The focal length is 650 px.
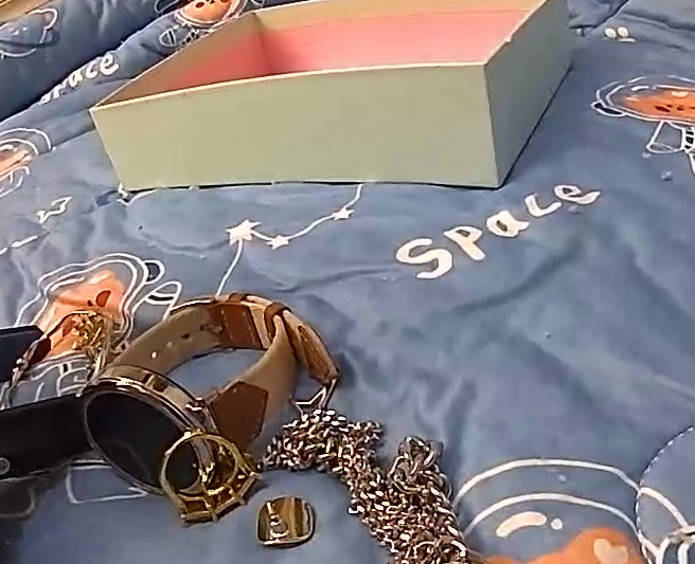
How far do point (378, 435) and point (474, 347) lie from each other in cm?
3.7

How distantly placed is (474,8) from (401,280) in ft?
0.698

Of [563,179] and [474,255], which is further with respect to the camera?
[563,179]

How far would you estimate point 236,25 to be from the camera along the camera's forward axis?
388 millimetres

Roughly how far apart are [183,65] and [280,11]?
3.05 inches

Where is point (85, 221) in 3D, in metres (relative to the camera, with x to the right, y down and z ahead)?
(-0.130, -0.035, 0.306)

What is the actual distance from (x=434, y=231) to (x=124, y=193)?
185mm

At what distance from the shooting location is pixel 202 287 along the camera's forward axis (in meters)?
0.224

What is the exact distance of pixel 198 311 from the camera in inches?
7.79

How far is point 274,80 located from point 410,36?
150 mm

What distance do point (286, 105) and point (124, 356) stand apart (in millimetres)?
118

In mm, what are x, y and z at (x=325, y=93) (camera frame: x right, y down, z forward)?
(-10, -72, 242)

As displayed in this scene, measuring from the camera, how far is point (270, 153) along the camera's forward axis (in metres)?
0.272

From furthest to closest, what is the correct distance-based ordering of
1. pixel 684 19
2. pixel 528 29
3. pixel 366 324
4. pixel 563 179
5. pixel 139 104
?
1. pixel 684 19
2. pixel 139 104
3. pixel 528 29
4. pixel 563 179
5. pixel 366 324

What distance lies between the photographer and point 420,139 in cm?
23.7

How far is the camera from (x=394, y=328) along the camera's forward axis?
0.602ft

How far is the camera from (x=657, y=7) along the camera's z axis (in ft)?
1.114

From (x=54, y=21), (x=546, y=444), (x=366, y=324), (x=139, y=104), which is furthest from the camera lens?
(x=54, y=21)

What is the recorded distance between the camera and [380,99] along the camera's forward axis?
0.233 m

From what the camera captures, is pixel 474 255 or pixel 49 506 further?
pixel 474 255

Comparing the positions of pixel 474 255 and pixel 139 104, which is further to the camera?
pixel 139 104

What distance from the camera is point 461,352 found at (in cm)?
17.0

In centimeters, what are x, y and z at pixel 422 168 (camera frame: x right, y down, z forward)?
(2.7, -4.3, 24.4)
